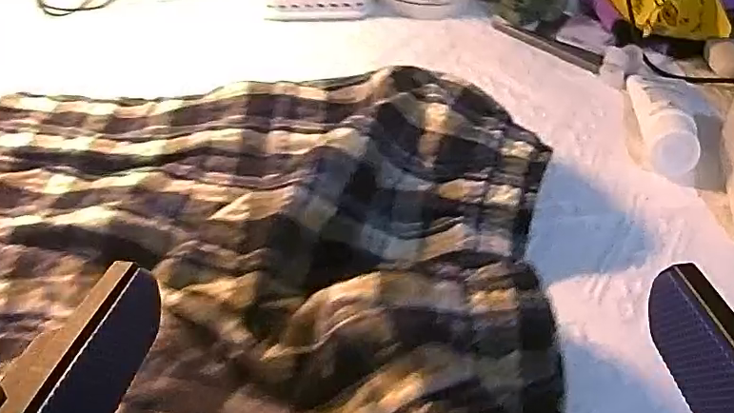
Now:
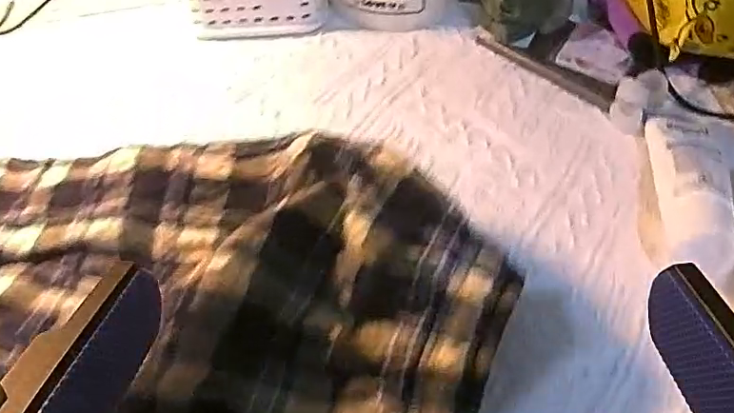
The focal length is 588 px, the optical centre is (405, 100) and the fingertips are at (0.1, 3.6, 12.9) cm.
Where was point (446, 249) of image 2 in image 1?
[498, 128]
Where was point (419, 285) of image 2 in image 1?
[483, 147]
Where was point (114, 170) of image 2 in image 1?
[228, 97]
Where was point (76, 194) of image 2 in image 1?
[195, 115]
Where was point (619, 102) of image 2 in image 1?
[606, 64]
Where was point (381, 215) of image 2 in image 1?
[453, 105]
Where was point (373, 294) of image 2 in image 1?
[451, 157]
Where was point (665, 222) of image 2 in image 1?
[645, 136]
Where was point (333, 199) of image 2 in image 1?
[415, 100]
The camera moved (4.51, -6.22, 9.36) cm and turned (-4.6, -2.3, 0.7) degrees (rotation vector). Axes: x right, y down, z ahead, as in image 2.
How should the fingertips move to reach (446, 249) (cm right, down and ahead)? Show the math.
Same point in image 1: (498, 128)
Lens distortion: small
With the camera's turn undone = (498, 128) rotated by (4.6, 2.3, -0.7) degrees = (522, 79)
Shift in y = 79 − 249 = -170 px
Pixels from centre = 79 − 100 = -21 px
Depth = (focal length × move down − pixels from centre × move ahead) ÷ shift = (588 × (-6.22) − (-21) × 9.36) ÷ (-170) = (-3657.36 − (-196.56)) ÷ (-170) = -3460.8 ÷ (-170) = 20.4 cm
Right of the camera = (x − centre x) × depth ÷ focal length = (446 − 405) × 20.4 ÷ 588 = 1.4 cm
Down from the camera = (y − centre y) × depth ÷ focal length = (249 − 100) × 20.4 ÷ 588 = 5.2 cm
Offset = (right, down, depth) − fingertips = (1.4, 5.2, 20.4) − (0.1, 3.6, 12.9) = (1.3, 1.6, 7.5) cm
Would the fingertips close on that exact spot? no
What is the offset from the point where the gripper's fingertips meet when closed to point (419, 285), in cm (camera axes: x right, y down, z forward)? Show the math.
Same point in image 1: (483, 147)
Lens distortion: small
With the camera's turn undone = (483, 147) rotated by (4.6, 2.3, -0.7) degrees = (507, 99)
Shift in y = 99 − 285 = -186 px
Pixels from centre = 99 − 100 = -1 px
Depth = (focal length × move down − pixels from centre × move ahead) ÷ shift = (588 × (-6.22) − (-1) × 9.36) ÷ (-186) = (-3657.36 − (-9.36)) ÷ (-186) = -3648 ÷ (-186) = 19.6 cm
Right of the camera ≈ 0.5 cm
Down from the camera ≈ 6.4 cm
Offset = (right, down, depth) − fingertips = (0.5, 6.4, 19.6) − (0.1, 3.6, 12.9) = (0.4, 2.8, 6.7) cm
Would the fingertips close on that exact spot? no
